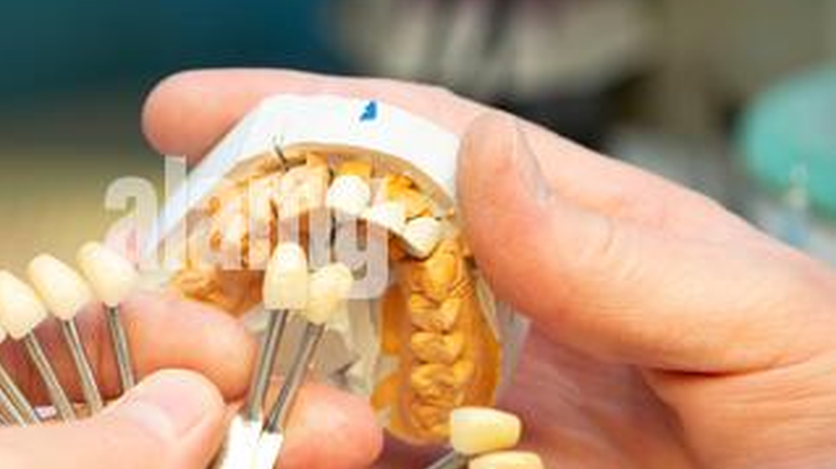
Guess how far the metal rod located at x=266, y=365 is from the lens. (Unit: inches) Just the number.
15.7
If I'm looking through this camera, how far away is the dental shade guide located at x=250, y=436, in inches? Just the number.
15.9
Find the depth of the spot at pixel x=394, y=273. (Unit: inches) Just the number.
16.6
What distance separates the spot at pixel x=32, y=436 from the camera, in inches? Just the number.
14.5
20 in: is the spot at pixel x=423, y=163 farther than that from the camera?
Nope.
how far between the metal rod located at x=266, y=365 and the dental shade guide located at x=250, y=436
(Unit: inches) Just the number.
0.5
